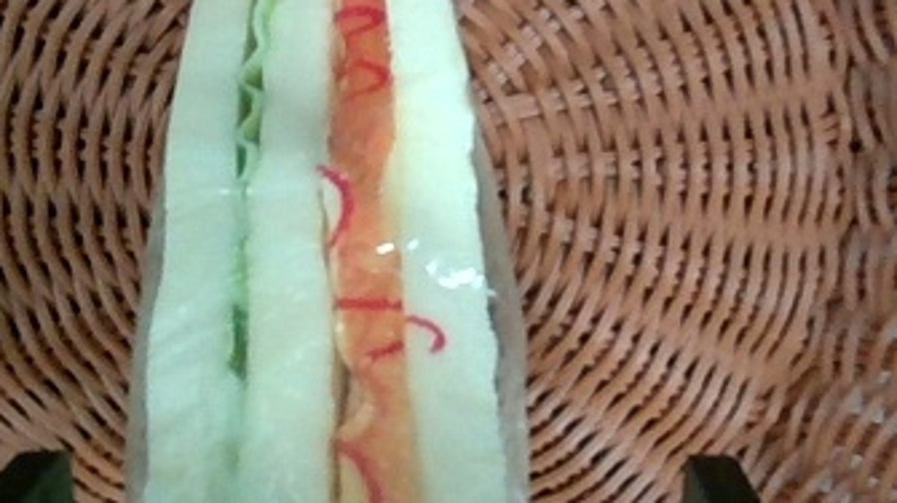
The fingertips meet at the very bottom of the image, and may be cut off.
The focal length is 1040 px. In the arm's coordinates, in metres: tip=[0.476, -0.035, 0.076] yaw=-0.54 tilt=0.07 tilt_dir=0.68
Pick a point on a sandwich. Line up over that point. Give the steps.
Sandwich: at (328, 378)
Where the gripper would land: (385, 485)
Gap right in the picture ≈ -0.006 m
Gap up in the picture ≈ 0.024 m
Picture right, in the arm's axes = (cos(yaw), sin(yaw)) = (cos(-0.54), sin(-0.54)) = (0.858, -0.514)
Picture up, in the arm's axes = (-sin(yaw), cos(yaw)) = (0.514, 0.858)
Move = gap right × picture right + gap up × picture up = -0.006 × (0.858, -0.514) + 0.024 × (0.514, 0.858) = (0.007, 0.024) m
New position = tip + move = (0.476, -0.035) + (0.007, 0.024) = (0.483, -0.011) m
Distance to move = √(0.007² + 0.024²) = 0.025 m
Already lined up (within 0.02 m)? 0.025 ≥ 0.02, so no
